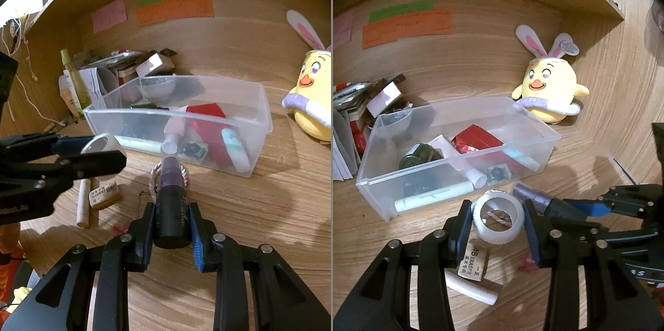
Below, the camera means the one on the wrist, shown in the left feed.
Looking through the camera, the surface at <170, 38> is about 31 cm away.
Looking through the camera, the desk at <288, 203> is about 13 cm away.
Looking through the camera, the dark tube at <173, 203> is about 11 cm away.
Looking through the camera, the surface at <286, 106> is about 21 cm away.
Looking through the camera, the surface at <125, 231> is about 15 cm away.
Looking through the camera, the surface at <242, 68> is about 29 cm away.
